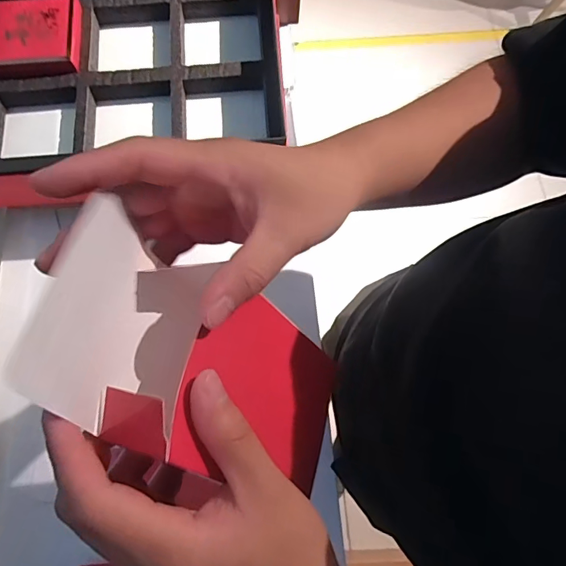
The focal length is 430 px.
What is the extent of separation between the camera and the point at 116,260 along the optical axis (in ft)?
0.655

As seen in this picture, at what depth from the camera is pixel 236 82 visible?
0.507 metres

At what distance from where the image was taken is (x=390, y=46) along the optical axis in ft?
5.940

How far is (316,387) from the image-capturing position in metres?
0.264

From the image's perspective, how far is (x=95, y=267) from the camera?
0.191m

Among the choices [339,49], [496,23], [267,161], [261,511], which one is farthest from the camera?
[496,23]

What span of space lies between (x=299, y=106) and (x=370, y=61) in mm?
343

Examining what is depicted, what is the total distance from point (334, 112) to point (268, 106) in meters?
1.600

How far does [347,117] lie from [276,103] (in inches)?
64.68

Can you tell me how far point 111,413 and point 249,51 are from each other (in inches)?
21.02

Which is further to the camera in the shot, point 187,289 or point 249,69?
point 249,69

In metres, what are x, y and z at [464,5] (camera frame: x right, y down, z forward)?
(0.804, -1.234, 1.948)

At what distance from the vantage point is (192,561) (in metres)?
0.151

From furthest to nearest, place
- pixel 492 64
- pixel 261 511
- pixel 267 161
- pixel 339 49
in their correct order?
pixel 339 49 > pixel 492 64 > pixel 267 161 > pixel 261 511

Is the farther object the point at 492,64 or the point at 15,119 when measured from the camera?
the point at 15,119

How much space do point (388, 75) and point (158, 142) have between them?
2004mm

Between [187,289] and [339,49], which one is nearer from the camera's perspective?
[187,289]

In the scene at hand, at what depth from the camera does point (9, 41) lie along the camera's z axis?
468mm

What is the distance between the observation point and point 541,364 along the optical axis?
0.374 meters

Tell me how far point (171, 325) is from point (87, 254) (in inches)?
2.23

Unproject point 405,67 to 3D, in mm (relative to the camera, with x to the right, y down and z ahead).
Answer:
(528, -938, 1890)

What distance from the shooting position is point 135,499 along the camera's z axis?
0.154m

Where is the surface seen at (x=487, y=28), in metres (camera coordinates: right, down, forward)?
(0.904, -1.134, 1.952)
